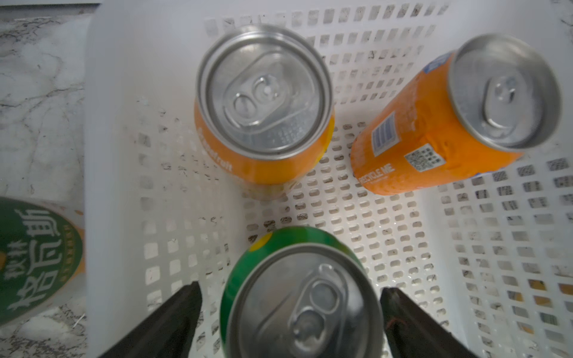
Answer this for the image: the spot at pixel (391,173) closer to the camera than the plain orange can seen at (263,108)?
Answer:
Nope.
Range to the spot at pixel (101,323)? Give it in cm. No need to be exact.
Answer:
7 centimeters.
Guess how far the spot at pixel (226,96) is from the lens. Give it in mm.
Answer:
76 millimeters.
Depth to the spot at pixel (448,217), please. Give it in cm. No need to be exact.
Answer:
18 centimeters.
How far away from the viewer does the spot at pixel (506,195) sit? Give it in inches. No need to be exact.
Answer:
5 inches.
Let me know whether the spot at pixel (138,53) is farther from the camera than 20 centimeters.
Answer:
Nope.
